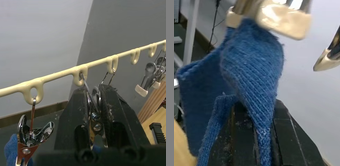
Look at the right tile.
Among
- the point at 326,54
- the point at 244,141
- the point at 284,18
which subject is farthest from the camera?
the point at 326,54

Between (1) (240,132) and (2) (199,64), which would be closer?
(1) (240,132)

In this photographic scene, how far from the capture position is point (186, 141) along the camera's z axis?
9.65 inches

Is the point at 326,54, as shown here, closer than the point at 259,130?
No

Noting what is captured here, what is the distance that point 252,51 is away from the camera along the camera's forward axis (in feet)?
0.255

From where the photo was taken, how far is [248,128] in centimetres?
6.8

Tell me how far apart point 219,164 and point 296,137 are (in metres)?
0.026

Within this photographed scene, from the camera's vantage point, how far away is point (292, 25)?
3.34 inches

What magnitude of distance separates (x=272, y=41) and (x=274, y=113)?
3.2 centimetres

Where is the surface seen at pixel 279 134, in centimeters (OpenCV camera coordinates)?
(0.7, 1.6, 6.7)

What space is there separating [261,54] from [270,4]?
0.075 ft

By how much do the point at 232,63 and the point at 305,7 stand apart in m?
0.042

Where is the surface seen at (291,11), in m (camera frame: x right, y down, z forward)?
(0.014, -0.029, 0.085)

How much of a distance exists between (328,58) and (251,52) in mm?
52

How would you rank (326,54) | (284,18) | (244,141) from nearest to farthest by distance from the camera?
(244,141) → (284,18) → (326,54)

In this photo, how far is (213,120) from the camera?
0.306ft

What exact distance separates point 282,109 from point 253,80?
0.016 m

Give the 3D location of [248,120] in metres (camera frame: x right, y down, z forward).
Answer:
(-0.003, 0.013, 0.071)

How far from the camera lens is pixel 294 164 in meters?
0.060

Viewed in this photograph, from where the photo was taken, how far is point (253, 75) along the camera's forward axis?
0.239ft

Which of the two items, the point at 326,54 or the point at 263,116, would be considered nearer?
the point at 263,116

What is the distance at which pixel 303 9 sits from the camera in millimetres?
89

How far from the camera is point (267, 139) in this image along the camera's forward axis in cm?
6.8
